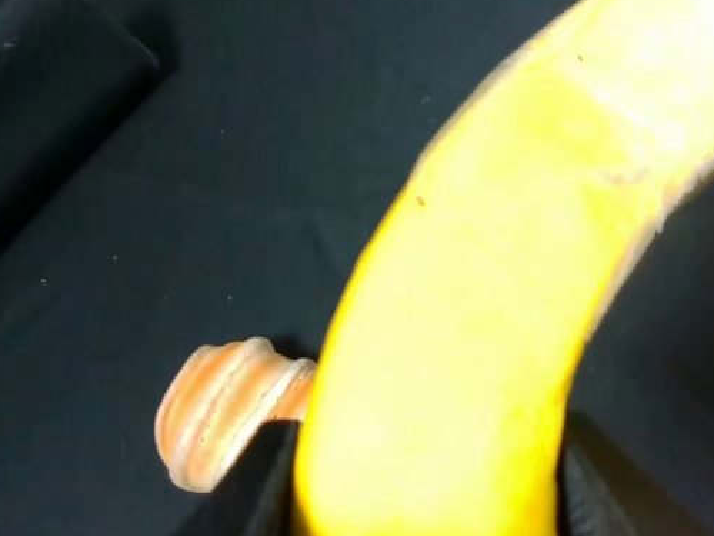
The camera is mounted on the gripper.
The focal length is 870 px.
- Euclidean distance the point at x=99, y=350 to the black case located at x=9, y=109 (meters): 0.10
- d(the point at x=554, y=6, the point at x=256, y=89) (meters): 0.13
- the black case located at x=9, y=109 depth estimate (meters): 0.33
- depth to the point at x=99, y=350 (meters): 0.36
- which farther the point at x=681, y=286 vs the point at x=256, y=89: point at x=256, y=89
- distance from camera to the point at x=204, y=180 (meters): 0.36
